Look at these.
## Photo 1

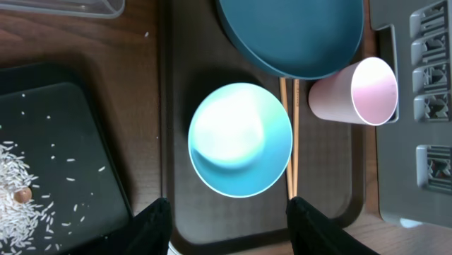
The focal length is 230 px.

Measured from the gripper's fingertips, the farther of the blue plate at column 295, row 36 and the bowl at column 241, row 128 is the blue plate.
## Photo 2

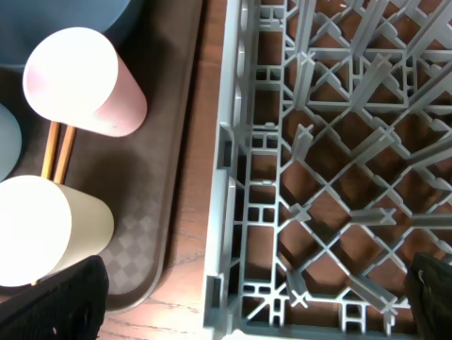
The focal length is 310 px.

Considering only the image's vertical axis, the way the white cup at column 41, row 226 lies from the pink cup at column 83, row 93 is down.
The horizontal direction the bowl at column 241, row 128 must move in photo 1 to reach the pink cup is right.
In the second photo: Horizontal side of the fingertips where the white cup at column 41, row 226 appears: left
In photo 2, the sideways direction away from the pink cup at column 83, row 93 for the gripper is right.
